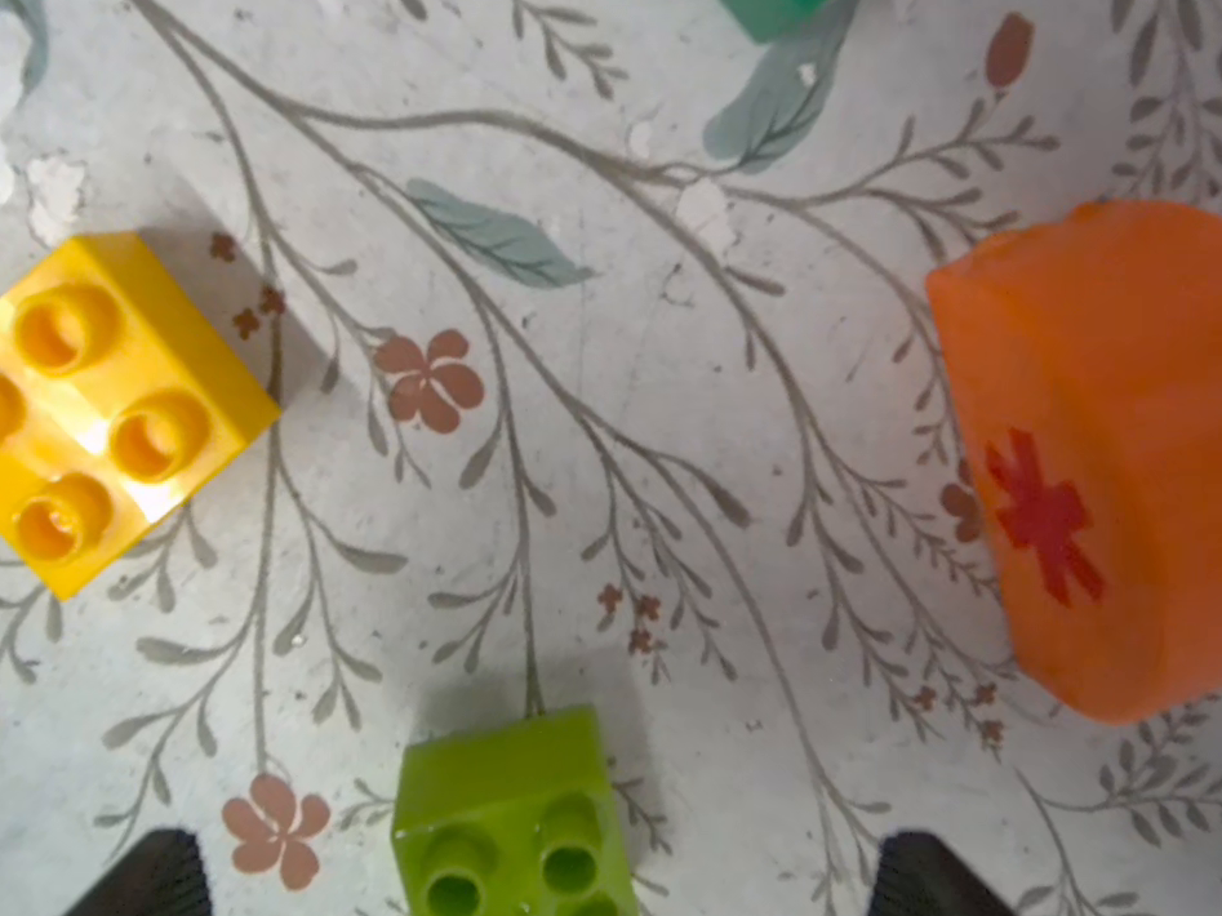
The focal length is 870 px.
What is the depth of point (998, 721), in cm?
14.5
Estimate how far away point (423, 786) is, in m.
0.13
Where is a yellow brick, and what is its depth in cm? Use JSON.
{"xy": [83, 412], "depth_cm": 10.8}
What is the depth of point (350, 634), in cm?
13.6
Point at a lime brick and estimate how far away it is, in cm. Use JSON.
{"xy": [514, 868], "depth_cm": 12.3}
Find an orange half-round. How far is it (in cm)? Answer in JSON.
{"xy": [1185, 453], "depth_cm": 9.9}
